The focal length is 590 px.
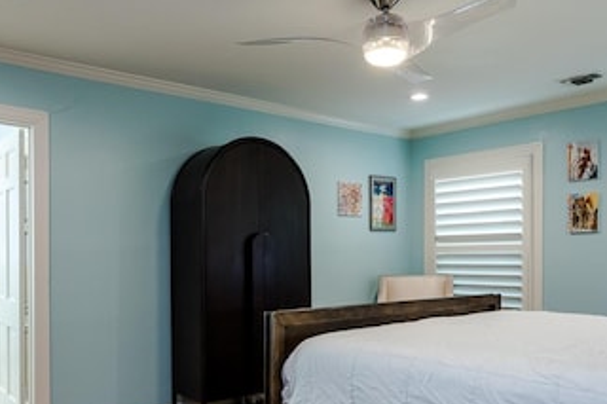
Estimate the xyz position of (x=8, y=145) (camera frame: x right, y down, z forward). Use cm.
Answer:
(-205, -39, 405)

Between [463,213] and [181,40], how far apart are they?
3231 millimetres

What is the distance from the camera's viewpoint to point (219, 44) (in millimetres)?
3526

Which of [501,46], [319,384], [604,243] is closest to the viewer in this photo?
[319,384]

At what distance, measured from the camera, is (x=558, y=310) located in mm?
4795

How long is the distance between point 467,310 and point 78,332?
2523 millimetres

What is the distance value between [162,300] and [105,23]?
75.9 inches

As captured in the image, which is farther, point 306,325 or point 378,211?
point 378,211

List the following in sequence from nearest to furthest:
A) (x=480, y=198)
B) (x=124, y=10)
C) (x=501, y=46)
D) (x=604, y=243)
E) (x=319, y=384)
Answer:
(x=319, y=384), (x=124, y=10), (x=501, y=46), (x=604, y=243), (x=480, y=198)

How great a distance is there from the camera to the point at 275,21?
3.20m

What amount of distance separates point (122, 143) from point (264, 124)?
4.21 ft

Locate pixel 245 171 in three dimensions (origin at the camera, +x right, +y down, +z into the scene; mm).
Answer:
(-410, -204, 4154)

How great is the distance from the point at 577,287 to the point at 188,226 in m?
3.09

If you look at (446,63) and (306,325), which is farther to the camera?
(446,63)

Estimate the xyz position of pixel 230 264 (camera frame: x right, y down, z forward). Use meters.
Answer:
(-0.50, 0.44, 4.00)

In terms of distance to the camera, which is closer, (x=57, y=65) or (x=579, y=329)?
(x=579, y=329)

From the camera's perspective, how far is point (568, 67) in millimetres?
4047

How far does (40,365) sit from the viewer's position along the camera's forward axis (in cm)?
357

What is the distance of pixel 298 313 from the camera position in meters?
2.74

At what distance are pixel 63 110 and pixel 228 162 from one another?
1119 mm

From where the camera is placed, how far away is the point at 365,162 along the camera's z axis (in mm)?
5685

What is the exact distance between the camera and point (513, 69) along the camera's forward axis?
4.07 meters

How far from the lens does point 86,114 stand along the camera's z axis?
3.94 meters
